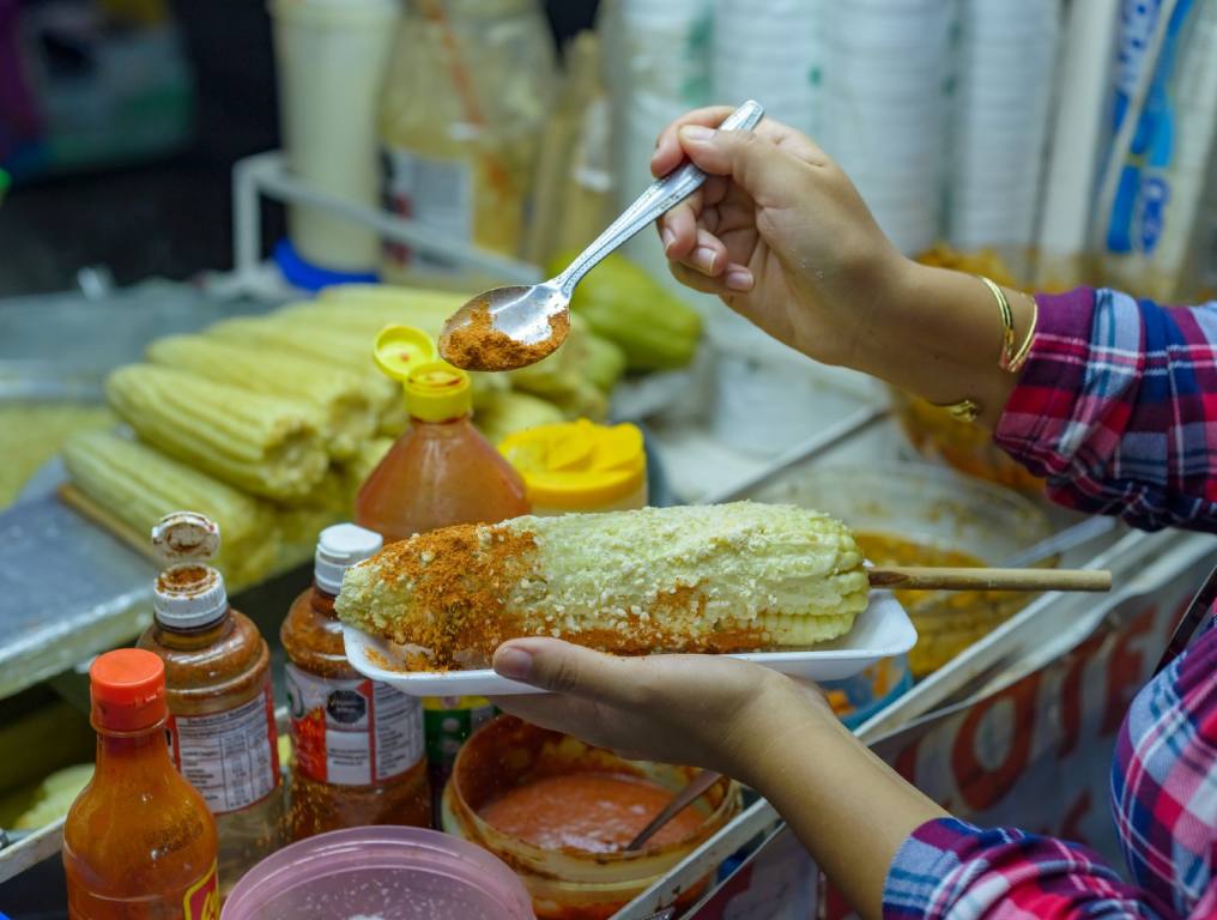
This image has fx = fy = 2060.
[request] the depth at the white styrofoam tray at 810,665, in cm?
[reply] 78.7 cm.
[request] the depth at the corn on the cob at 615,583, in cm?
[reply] 80.8 cm.
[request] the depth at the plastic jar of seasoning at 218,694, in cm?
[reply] 80.9 cm.
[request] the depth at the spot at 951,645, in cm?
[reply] 101.6 cm.
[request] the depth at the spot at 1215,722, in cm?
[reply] 69.6 cm.
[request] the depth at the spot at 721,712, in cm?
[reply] 75.3 cm.
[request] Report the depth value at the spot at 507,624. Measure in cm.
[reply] 80.3 cm.
